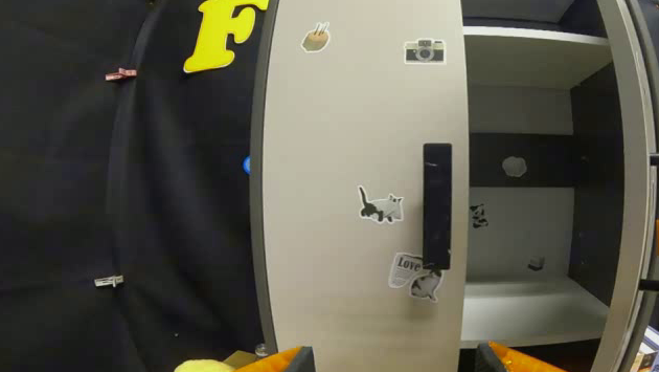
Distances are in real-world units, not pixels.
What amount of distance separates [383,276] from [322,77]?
282 millimetres

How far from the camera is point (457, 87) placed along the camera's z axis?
34.4 cm

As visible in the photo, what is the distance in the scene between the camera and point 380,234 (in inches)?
14.78

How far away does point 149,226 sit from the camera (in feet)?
3.06

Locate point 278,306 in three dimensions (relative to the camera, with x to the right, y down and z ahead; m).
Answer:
(-0.074, 0.181, 0.421)

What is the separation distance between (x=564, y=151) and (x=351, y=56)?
19.16 inches

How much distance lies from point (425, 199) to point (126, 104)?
1.01 m

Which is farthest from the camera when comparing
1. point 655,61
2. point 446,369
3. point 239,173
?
point 239,173

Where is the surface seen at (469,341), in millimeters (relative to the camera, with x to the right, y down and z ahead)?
(172, 230, 362)

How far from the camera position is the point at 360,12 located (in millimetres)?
380

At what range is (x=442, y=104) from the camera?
349 mm

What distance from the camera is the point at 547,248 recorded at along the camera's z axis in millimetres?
565

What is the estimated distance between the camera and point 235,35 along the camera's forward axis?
875 mm

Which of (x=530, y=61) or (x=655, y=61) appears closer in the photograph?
(x=655, y=61)

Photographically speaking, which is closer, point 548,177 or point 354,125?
point 354,125

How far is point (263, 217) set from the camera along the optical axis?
0.42 meters

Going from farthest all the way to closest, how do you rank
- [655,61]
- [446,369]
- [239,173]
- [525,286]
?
[239,173] > [525,286] > [446,369] > [655,61]

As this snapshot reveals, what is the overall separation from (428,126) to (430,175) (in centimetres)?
7.3

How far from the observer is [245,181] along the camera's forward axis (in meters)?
0.87

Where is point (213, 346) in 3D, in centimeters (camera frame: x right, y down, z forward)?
(-39.9, 57.0, 92.6)

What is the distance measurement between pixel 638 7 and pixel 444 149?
13.34 inches

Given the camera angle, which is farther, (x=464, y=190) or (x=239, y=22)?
(x=239, y=22)

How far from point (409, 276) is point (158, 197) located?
83.9cm
